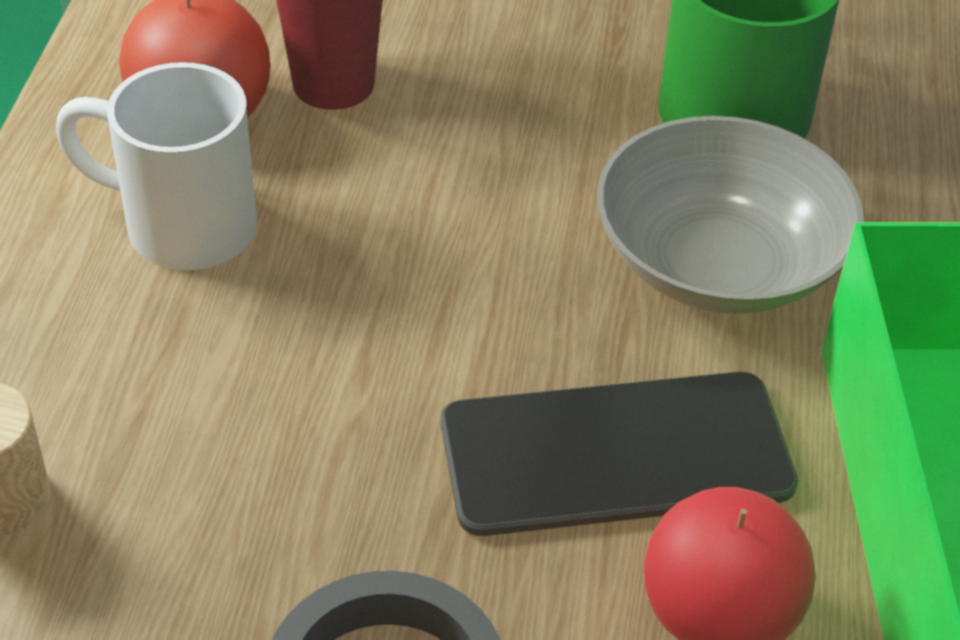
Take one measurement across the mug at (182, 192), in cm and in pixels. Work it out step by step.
Real span ≈ 10.3 cm
Edges: (133, 75), (213, 265)
Span in the image = √((213 - 133)² + (265 - 75)²) = 206 px
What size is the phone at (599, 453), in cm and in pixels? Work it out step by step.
Real span ≈ 15.8 cm
Edges: (449, 470), (781, 433)
Span in the image = √((781 - 449)² + (470 - 433)²) = 334 px
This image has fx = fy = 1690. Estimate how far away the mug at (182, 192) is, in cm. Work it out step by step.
Distance from the camera = focal length × real span / span in the image = 1690 × 10.3 / 206 = 84.5 cm
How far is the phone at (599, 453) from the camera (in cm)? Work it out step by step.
Distance from the camera = focal length × real span / span in the image = 1690 × 15.8 / 334 = 79.9 cm
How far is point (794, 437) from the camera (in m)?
0.803
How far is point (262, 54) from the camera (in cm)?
90.8
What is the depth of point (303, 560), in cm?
74.7
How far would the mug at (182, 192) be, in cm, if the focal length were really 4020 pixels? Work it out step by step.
Distance from the camera = focal length × real span / span in the image = 4020 × 10.3 / 206 = 201.0 cm
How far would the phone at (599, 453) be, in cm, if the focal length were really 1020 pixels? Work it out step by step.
Distance from the camera = focal length × real span / span in the image = 1020 × 15.8 / 334 = 48.3 cm
